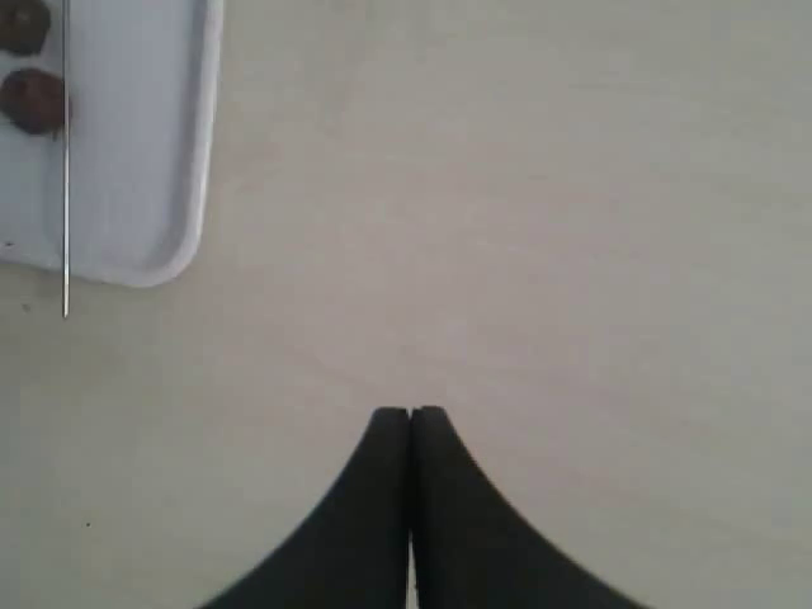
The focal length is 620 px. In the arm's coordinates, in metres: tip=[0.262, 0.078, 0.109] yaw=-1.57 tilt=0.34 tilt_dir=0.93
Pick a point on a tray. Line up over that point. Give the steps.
Tray: at (179, 242)
Going straight down, the gripper lands at: (491, 318)
Error right in the picture: about -0.136 m
Error up in the picture: about 0.022 m
Picture right, in the arm's axes = (cos(yaw), sin(yaw)) = (cos(-1.57), sin(-1.57)) = (0.001, -1.000)
Picture up, in the arm's axes = (-sin(yaw), cos(yaw)) = (1.000, 0.001)
Move = error right * picture right + error up * picture up = -0.136 * (0.001, -1.000) + 0.022 * (1.000, 0.001) = (0.022, 0.136) m
Target = tip + move = (0.262, 0.078) + (0.022, 0.136) = (0.284, 0.214) m
Distance to move = sqrt(0.022^2 + 0.136^2) = 0.138 m
Lined up before the move (within 0.02 m)? 0.138 >= 0.02, so no
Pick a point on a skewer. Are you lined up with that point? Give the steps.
Skewer: at (66, 190)
Going straight down, the gripper lands at: (491, 318)
Error right in the picture: about -0.195 m
Error up in the picture: about 0.042 m
Picture right, in the arm's axes = (cos(yaw), sin(yaw)) = (cos(-1.57), sin(-1.57)) = (0.001, -1.000)
Picture up, in the arm's axes = (-sin(yaw), cos(yaw)) = (1.000, 0.001)
Move = error right * picture right + error up * picture up = -0.195 * (0.001, -1.000) + 0.042 * (1.000, 0.001) = (0.042, 0.195) m
Target = tip + move = (0.262, 0.078) + (0.042, 0.195) = (0.304, 0.273) m
Distance to move = sqrt(0.042^2 + 0.195^2) = 0.199 m
Lined up (within 0.02 m)? 0.199 >= 0.02, so no
